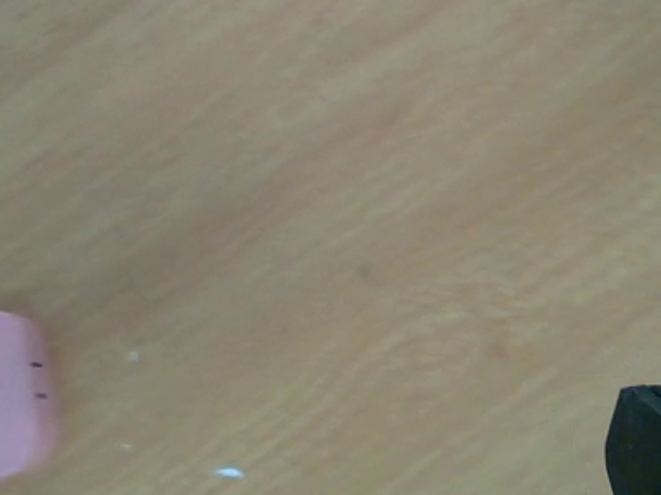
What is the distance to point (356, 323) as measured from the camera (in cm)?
26.5

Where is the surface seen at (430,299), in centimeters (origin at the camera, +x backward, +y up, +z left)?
(-26.3, -1.9, -3.8)

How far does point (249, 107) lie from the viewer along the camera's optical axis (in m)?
0.293

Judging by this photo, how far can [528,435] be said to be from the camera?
0.248 m

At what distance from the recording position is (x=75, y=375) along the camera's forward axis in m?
0.278

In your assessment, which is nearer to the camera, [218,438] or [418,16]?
[218,438]

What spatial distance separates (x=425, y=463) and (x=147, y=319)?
121mm

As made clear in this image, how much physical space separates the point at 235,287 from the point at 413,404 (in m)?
0.082

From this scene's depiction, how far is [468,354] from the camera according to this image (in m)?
0.257

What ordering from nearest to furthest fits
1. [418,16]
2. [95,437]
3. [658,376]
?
[658,376] → [95,437] → [418,16]

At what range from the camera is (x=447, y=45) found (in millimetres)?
285

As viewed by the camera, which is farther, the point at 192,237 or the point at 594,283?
the point at 192,237

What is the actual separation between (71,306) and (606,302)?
21.2 cm

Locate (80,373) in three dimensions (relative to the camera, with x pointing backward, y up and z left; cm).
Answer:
(-27.7, -5.1, 10.3)

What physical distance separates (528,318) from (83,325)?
178 millimetres

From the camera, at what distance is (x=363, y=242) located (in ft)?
0.893

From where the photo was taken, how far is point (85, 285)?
0.286m

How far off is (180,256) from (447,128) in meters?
0.123

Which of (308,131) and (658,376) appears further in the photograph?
(308,131)

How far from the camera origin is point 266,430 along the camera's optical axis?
0.261m

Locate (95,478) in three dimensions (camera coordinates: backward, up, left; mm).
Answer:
(-266, -89, 91)

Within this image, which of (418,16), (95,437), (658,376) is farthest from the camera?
(418,16)

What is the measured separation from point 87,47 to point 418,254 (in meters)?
0.187
